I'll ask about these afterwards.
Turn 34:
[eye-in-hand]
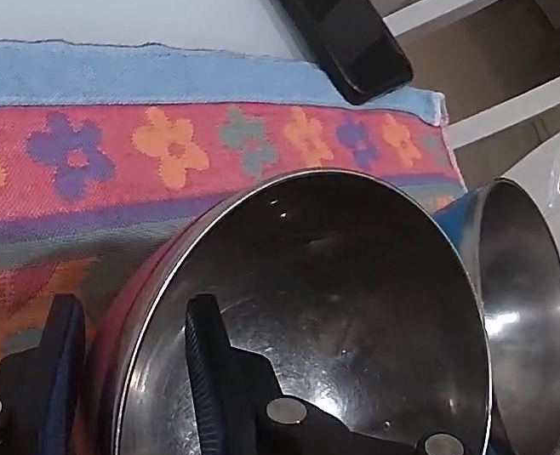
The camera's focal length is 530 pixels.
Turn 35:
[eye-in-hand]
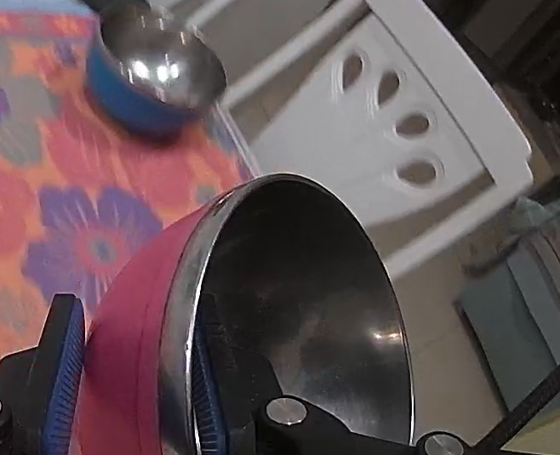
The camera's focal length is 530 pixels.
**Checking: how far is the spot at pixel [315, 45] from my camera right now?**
29.0 inches.

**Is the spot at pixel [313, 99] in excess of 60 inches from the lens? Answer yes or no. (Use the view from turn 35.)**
no

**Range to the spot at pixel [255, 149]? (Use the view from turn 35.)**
That's 30.3 inches.

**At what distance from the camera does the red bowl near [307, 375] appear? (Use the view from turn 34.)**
6.3 inches from the camera.

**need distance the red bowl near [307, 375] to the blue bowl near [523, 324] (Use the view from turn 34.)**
About 5.4 inches.

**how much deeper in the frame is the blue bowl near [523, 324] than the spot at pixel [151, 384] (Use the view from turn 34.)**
Looks like 4.1 inches.

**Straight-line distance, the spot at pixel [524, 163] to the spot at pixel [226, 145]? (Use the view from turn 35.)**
Around 14.5 inches.

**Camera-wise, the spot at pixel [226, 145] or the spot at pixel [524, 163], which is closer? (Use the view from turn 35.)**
That's the spot at pixel [226, 145].

